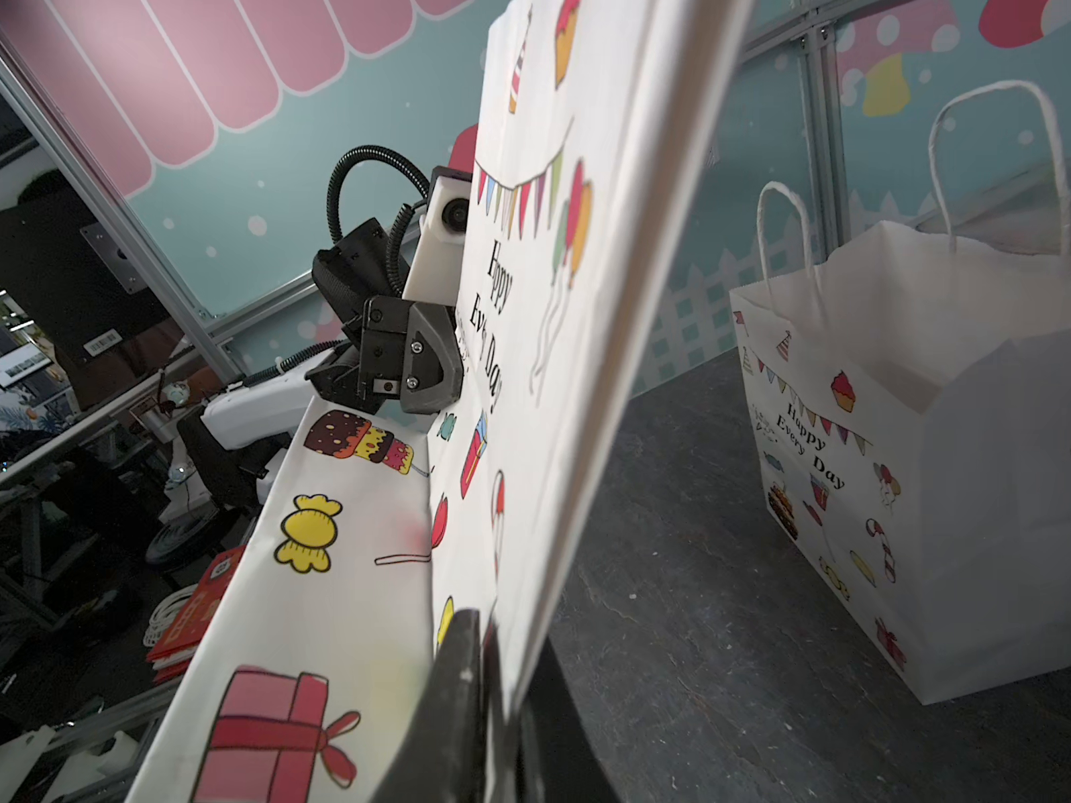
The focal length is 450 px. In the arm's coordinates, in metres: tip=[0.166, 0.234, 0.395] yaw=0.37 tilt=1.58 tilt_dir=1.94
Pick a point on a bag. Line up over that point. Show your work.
Bag: pixel (966, 591)
Going straight down, the gripper lands at: (496, 646)
Gap right in the picture ≈ 0.220 m
Gap up in the picture ≈ 0.150 m
Picture right, in the arm's axes = (cos(yaw), sin(yaw)) = (cos(0.37), sin(0.37)) = (0.932, 0.362)
Picture up, in the arm's axes = (-sin(yaw), cos(yaw)) = (-0.362, 0.932)
Move = gap right · picture right + gap up · picture up = 0.220 · (0.932, 0.362) + 0.150 · (-0.362, 0.932) = (0.151, 0.219) m
New position = tip + move = (0.166, 0.234) + (0.151, 0.219) = (0.317, 0.453) m
Length of the move = √(0.151² + 0.219²) = 0.266 m
Lined up before moving (within 0.02 m)? 0.266 ≥ 0.02, so no
